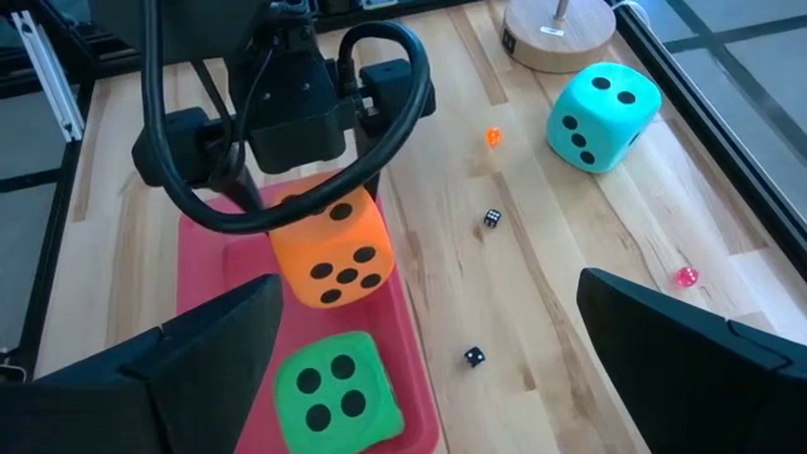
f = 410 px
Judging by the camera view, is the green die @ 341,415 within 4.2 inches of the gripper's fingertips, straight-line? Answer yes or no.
No.
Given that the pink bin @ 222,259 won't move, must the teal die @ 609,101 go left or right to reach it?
Left.
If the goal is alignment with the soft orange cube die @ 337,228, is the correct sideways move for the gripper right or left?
Left.
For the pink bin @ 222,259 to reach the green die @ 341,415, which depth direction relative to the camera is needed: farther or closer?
Closer.
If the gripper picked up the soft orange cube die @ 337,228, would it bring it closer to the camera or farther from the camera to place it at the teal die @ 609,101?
Farther.
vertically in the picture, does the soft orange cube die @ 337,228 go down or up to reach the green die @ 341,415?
Down.
